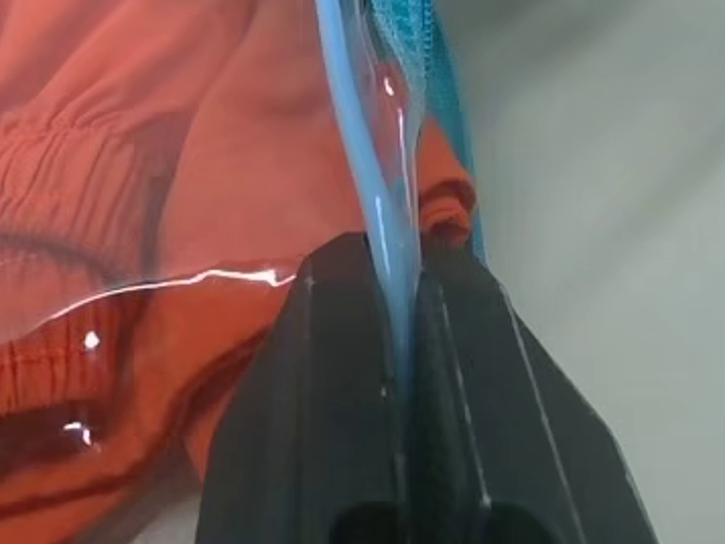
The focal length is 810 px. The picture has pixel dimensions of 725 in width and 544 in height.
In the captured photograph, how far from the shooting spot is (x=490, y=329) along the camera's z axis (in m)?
0.07

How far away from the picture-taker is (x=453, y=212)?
0.11 meters

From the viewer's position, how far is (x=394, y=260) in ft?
0.27

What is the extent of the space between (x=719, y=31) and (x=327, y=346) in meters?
0.14

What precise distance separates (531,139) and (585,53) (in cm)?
2.7

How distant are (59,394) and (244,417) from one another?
57 millimetres

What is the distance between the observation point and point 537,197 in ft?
0.52

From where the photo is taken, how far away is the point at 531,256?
0.498 feet

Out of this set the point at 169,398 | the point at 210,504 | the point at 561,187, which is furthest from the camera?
the point at 561,187

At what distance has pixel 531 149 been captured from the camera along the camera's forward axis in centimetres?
16.3

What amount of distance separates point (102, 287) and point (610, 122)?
0.11 m

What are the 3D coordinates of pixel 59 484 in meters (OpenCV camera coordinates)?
(-0.042, 0.030, 0.113)

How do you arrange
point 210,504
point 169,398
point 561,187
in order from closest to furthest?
point 210,504, point 169,398, point 561,187

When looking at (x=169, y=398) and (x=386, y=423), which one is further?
(x=169, y=398)

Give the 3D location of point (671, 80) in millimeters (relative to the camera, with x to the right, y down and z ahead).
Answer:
(64, -40, 167)

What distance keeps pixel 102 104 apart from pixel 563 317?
0.09 m

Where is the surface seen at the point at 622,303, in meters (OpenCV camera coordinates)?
(0.046, 0.005, 0.144)

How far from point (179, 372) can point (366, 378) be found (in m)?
0.05

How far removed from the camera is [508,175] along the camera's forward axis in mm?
160

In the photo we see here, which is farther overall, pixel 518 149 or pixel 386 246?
pixel 518 149

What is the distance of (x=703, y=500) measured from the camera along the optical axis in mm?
125

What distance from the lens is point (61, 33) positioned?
156 mm
